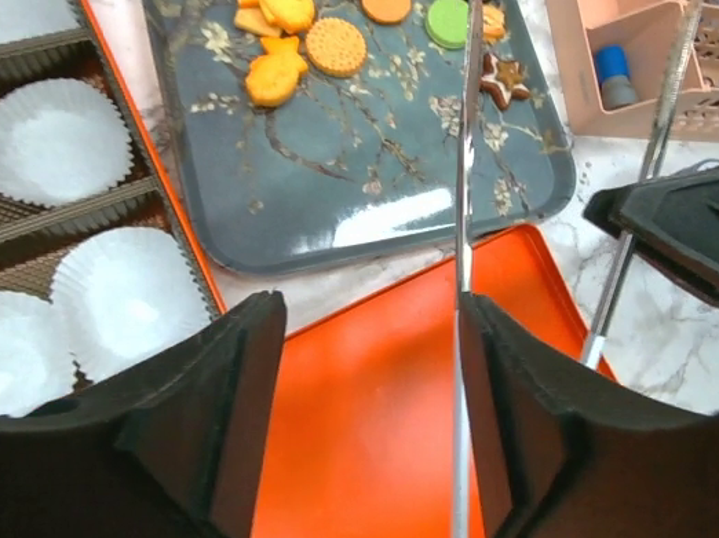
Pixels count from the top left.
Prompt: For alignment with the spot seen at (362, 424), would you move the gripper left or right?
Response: Looks like left.

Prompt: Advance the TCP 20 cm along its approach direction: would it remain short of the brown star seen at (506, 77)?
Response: yes

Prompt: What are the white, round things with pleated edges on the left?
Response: Paper baking cups

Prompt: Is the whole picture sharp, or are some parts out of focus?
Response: The dark gripper fingers up close are blurry, while the trays beyond them look clearer.

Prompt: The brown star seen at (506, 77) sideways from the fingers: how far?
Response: Around 10.0 cm to the right.

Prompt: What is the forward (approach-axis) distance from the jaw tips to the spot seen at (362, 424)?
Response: Close to 5.4 cm.

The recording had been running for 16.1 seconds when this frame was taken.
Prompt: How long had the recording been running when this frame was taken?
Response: 16.1 seconds

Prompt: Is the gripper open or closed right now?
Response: The gripper is open, with a gap between its two dark fingers.

